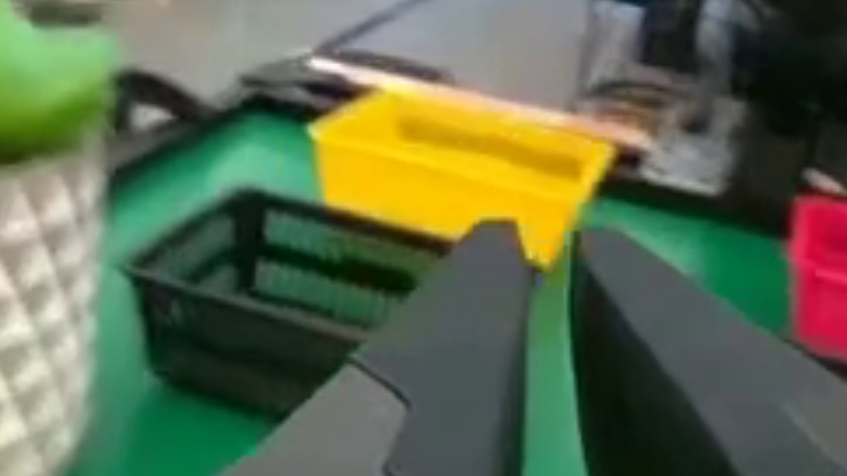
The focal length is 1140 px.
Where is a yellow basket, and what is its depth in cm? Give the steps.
Location: (404, 162)
Opposite edges: (312, 130), (582, 204)
Size in the image = √((582 − 312)² + (204 − 130)²) = 280 px
Actual size ≈ 15.7 cm
Depth = focal length × actual size ÷ size in the image = 1140 × 15.7 ÷ 280 = 63.9 cm
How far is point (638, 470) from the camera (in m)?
0.081
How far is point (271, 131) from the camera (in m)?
0.773
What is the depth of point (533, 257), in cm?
60.1
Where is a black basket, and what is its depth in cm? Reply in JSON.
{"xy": [309, 285], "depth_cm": 54.2}
